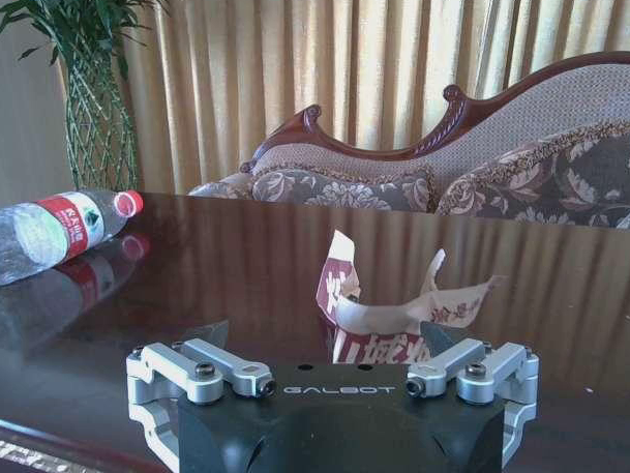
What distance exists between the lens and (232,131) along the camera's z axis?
246.2 centimetres

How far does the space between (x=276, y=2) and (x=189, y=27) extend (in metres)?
0.535

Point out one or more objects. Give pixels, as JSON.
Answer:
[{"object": "crumpled wrapper", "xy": [394, 309]}]

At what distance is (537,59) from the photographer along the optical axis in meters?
1.957

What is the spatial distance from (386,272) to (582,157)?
1.221 meters

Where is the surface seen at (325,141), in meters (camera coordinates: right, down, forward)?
(0.045, -0.416, 1.770)

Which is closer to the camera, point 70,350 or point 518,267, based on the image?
point 70,350

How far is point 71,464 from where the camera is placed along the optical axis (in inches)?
8.95

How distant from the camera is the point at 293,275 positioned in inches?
15.52

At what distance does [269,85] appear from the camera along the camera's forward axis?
90.68 inches

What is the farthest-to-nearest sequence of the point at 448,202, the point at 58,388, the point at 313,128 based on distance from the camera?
the point at 313,128 → the point at 448,202 → the point at 58,388

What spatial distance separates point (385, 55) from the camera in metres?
2.076

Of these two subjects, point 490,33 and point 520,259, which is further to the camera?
point 490,33

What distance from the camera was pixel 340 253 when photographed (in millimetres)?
299

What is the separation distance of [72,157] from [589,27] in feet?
8.094

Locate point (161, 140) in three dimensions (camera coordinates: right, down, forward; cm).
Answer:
(-97.7, -61.5, 255.6)

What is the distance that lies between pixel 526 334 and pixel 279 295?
19.6 centimetres

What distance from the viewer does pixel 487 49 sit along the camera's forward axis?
6.405 feet
